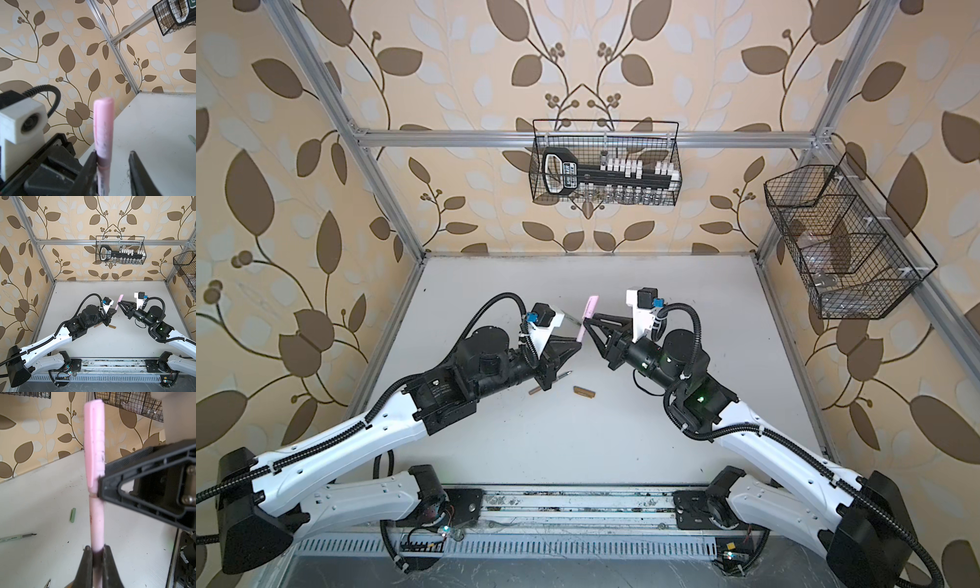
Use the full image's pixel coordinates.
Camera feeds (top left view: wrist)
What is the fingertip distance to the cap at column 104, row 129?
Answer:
35 mm.
